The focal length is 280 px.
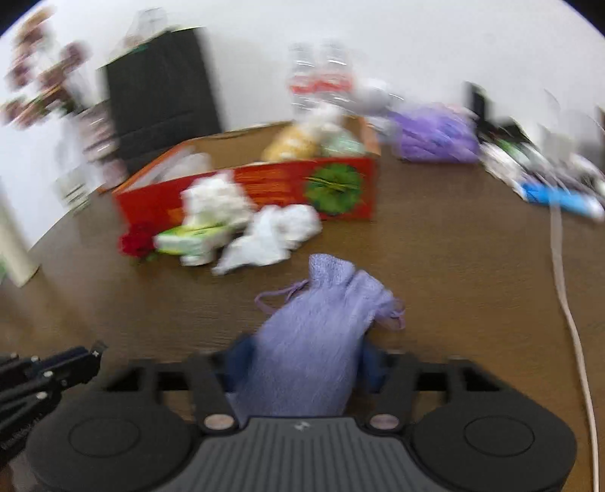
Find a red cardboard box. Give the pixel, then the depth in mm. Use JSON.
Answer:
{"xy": [352, 178], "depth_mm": 255}

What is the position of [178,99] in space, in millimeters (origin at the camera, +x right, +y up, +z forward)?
(-251, 348, 449)

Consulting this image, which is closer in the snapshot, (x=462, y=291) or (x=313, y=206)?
(x=462, y=291)

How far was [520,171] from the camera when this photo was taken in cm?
32.2

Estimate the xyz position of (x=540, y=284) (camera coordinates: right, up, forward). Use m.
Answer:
(0.213, -0.011, 0.185)

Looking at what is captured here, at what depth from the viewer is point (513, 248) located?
225 mm

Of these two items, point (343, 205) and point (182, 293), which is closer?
point (182, 293)

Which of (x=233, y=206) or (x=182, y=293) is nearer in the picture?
(x=182, y=293)

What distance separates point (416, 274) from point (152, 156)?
1.998ft

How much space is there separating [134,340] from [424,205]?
0.33 meters

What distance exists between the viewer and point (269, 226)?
0.753 feet

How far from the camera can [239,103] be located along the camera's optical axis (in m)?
0.56

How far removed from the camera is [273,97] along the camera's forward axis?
54.1 cm

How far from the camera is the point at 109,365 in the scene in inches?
7.30

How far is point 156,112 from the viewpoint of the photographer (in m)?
0.47

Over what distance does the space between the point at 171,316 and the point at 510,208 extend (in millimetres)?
400

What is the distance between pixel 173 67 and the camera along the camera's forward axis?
15.86 inches

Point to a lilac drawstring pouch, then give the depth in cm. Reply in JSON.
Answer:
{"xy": [321, 333], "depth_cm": 12.7}

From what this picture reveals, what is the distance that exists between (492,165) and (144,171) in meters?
0.54
